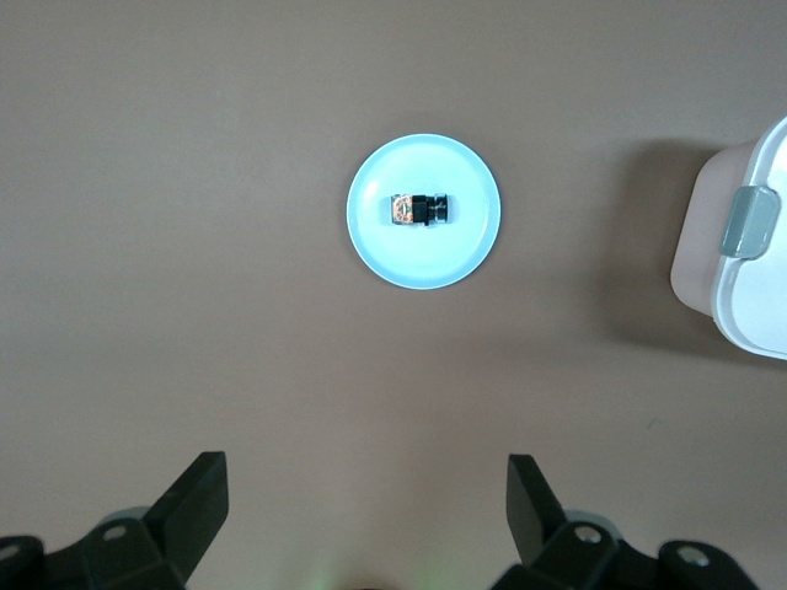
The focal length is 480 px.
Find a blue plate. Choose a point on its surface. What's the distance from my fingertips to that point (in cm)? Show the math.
Where the fingertips would meet: at (367, 480), depth: about 16.4 cm
Blue plate: at (416, 257), depth: about 59.7 cm
Ahead = object depth - fingertip depth = 59.7 - 16.4 = 43.3 cm
Right of the fingertips: about 3.4 cm
Down from the fingertips: about -11.6 cm
Distance = sqrt(ahead^2 + right^2 + down^2) = sqrt(43.3^2 + 3.4^2 + (-11.6)^2) = 45.0 cm
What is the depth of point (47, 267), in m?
0.624
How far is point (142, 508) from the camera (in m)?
0.627
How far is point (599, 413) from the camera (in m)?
0.631
